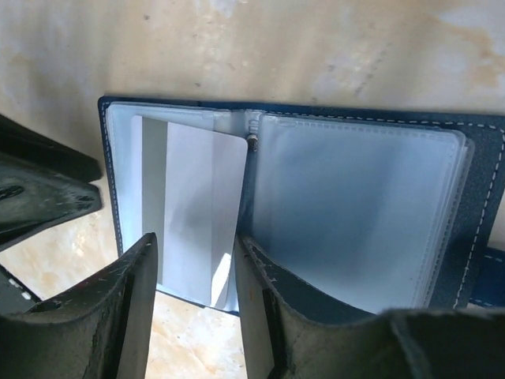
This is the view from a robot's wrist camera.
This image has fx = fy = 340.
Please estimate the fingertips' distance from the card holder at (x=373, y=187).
roughly 2.9 inches
